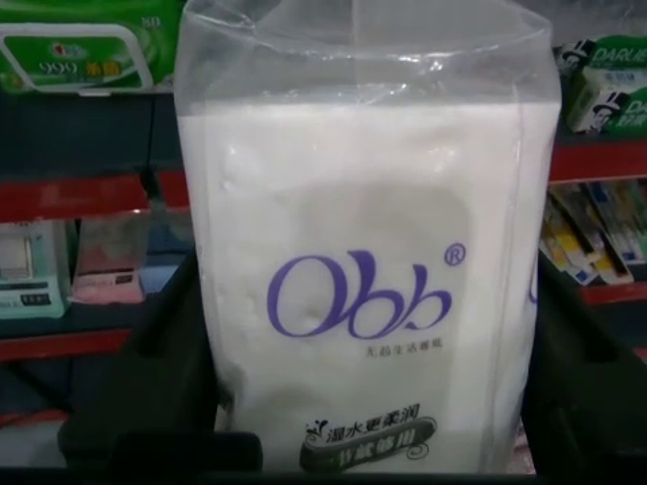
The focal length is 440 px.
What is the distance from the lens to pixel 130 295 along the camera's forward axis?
0.74 m

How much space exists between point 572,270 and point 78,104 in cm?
79.9

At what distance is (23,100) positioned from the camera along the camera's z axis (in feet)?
1.37

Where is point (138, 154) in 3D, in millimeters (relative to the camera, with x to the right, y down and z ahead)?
(-165, -77, 387)

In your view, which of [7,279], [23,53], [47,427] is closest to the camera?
[23,53]

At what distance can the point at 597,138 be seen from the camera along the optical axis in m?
0.42

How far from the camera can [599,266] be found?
802 mm

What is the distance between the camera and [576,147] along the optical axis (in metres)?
0.41

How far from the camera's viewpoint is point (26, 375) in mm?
988

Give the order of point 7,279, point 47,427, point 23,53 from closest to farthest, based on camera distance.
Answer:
point 23,53 → point 7,279 → point 47,427

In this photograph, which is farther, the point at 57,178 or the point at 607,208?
the point at 607,208

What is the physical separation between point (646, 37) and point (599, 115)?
0.386 ft

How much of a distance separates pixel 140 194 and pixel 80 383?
2.661 ft

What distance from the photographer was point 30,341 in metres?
0.71

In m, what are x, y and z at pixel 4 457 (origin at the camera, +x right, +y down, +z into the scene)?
(-0.757, 0.510, 1.027)

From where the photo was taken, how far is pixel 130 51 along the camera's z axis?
373 mm

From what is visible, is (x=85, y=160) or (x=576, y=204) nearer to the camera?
(x=85, y=160)

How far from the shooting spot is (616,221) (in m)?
0.85

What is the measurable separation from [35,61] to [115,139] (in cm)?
8.8

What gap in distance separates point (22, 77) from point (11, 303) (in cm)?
46.6

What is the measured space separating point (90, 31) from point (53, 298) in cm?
51.7

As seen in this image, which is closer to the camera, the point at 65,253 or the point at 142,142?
the point at 142,142

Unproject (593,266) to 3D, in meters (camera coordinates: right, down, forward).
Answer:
(0.490, 0.044, 0.800)
